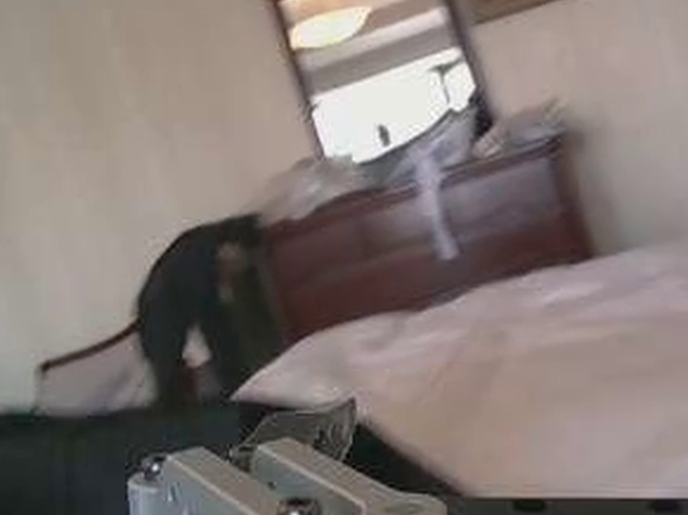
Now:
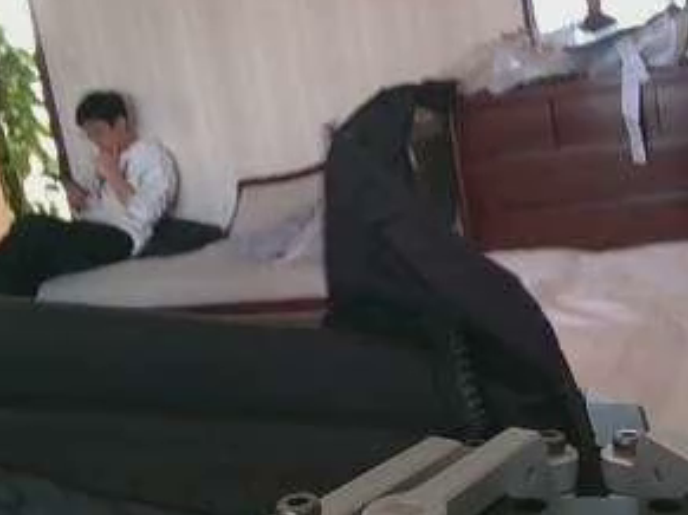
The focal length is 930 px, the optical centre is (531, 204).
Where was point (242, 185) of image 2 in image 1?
[45, 367]
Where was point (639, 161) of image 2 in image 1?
[450, 256]
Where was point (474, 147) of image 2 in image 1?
[287, 275]
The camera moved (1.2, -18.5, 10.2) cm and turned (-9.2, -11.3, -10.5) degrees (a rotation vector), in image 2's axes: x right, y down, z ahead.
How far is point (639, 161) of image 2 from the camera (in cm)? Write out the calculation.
In image 1: (450, 256)
Lens distortion: small
Without the rotation = (450, 256) rotated by (9.2, 11.3, 10.5) degrees = (639, 108)
Shift in y = 108 − 161 = -53 px
Pixels from centre = 108 − 204 = -96 px
Depth = (focal length × move down − pixels from centre × move ahead) / shift = (930 × (-18.5) − (-96) × 10.2) / (-53) = (-17205 − (-979.2)) / (-53) = -16225.8 / (-53) = 306.1 cm
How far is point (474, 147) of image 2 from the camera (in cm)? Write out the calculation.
In image 1: (287, 275)
Lens distortion: small
Without the rotation = (287, 275) rotated by (9.2, 11.3, 10.5) degrees = (480, 98)
Shift in y = 98 − 147 = -49 px
Pixels from centre = 98 − 204 = -106 px
Depth = (focal length × move down − pixels from centre × move ahead) / shift = (930 × (-18.5) − (-106) × 10.2) / (-49) = (-17205 − (-1081.2)) / (-49) = -16123.8 / (-49) = 329.1 cm
